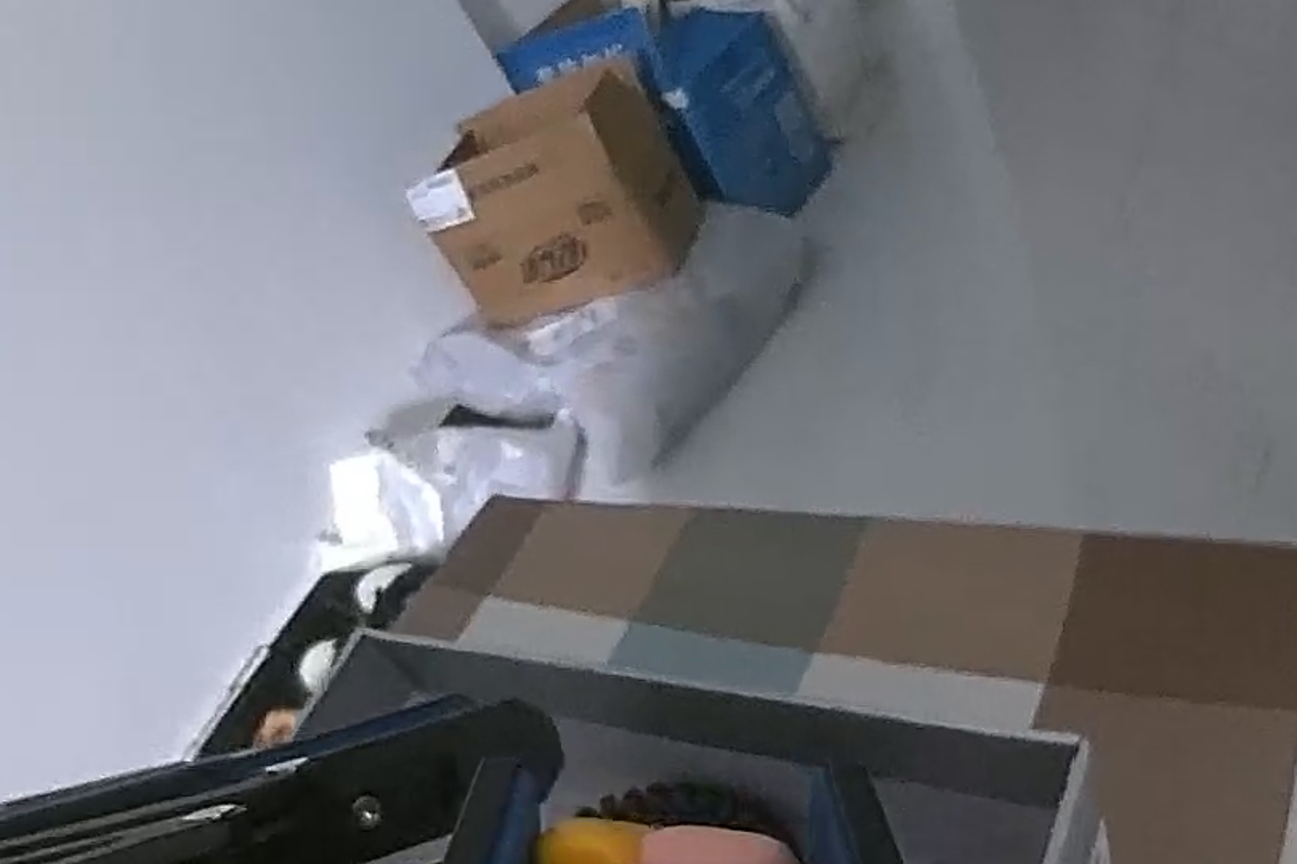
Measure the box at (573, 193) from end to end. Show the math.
Actual span ≈ 28.6 cm
Edge pixels: (445, 256), (670, 147)
Span in the image = √((670 − 445)² + (256 − 147)²) = 250 px
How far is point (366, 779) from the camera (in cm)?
13.2
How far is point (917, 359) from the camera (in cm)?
98.9
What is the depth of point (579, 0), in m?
1.295
